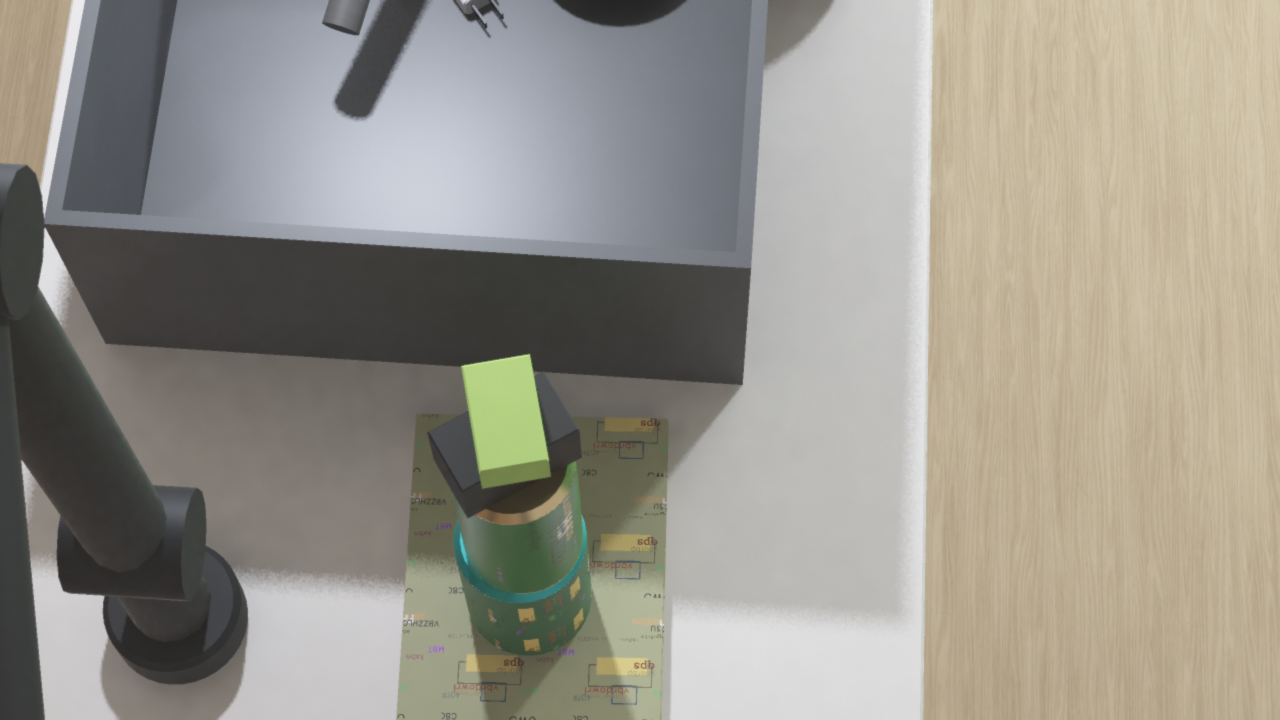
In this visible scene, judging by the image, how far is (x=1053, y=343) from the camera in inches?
95.82

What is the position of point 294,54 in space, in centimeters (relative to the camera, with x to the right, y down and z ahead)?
(-22.7, -20.1, 164.1)

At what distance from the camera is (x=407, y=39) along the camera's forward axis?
5.395 ft

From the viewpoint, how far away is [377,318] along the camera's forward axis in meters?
1.495

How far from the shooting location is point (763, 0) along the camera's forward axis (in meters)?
1.460

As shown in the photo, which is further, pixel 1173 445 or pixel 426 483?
pixel 1173 445

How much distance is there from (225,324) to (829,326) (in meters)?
0.374

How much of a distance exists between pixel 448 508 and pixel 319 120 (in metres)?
0.287

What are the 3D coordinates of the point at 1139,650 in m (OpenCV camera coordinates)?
(0.463, 0.269, 2.311)

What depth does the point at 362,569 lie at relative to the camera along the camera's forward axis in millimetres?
1504

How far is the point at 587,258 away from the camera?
4.581 feet

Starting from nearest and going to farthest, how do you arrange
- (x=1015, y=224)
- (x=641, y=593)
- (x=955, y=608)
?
(x=641, y=593) → (x=955, y=608) → (x=1015, y=224)

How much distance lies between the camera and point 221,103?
1627mm

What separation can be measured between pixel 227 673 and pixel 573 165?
1.286 feet

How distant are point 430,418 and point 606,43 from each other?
0.290 m

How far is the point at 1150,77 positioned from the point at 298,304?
4.307 feet

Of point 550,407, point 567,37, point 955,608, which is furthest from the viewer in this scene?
point 955,608

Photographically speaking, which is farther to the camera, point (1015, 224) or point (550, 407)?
point (1015, 224)

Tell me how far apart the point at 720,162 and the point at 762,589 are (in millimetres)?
288

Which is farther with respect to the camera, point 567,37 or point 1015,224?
point 1015,224

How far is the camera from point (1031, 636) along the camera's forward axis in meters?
2.318

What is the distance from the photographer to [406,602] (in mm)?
1481

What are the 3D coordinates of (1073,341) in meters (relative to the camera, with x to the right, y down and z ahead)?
(0.423, -0.018, 2.435)
